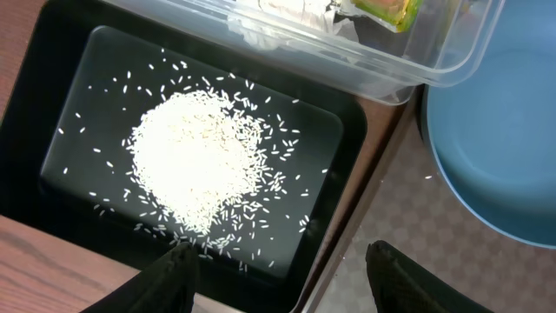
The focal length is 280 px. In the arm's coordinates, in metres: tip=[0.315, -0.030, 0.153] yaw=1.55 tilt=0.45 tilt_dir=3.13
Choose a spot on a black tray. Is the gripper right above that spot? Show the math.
Black tray: pixel (74, 61)
Where the gripper would land: (279, 193)
Offset right in the picture: about -0.188 m
Offset up in the picture: about 0.117 m
Picture right, in the arm's axes = (cos(yaw), sin(yaw)) = (cos(1.55), sin(1.55)) = (0.021, 1.000)
Picture up, in the arm's axes = (-sin(yaw), cos(yaw)) = (-1.000, 0.021)
Move = offset right * picture right + offset up * picture up = -0.188 * (0.021, 1.000) + 0.117 * (-1.000, 0.021) = (-0.121, -0.186) m
Target = tip + move = (0.315, -0.030) + (-0.121, -0.186) = (0.194, -0.216) m
Distance to move = sqrt((-0.121)^2 + (-0.186)^2) = 0.222 m
Lined up (within 0.02 m)? 0.222 >= 0.02, so no
